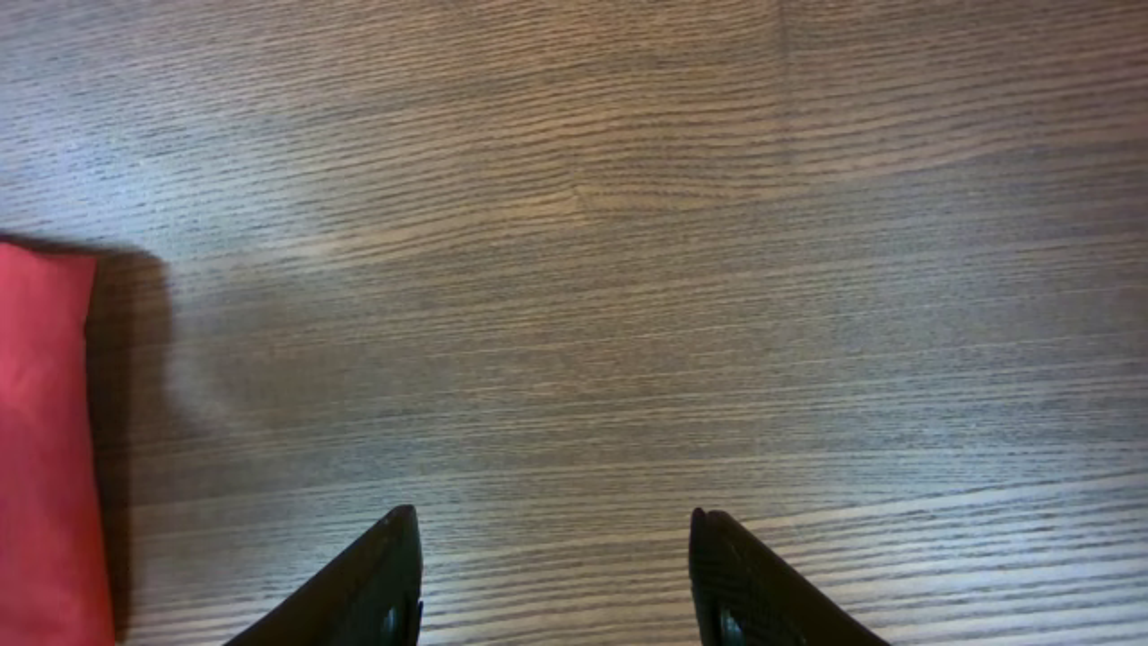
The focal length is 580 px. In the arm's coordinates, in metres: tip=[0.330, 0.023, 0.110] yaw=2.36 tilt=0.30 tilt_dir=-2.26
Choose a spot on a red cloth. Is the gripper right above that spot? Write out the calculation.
Red cloth: at (54, 571)
Where the gripper would land: (579, 374)
Offset right in the image ≈ -0.194 m
Offset up in the image ≈ -0.074 m
Image right, in the arm's axes = (cos(yaw), sin(yaw)) = (cos(2.36), sin(2.36)) = (-0.710, 0.704)
Image up, in the arm's axes = (-sin(yaw), cos(yaw)) = (-0.704, -0.710)
Move = offset right × image right + offset up × image up = -0.194 × (-0.710, 0.704) + (-0.074) × (-0.704, -0.710) = (0.190, -0.084) m
Target = tip + move = (0.330, 0.023) + (0.190, -0.084) = (0.520, -0.061) m
Length of the move = √(0.190² + (-0.084)²) = 0.208 m
Lined up (within 0.02 m)? 0.208 ≥ 0.02, so no
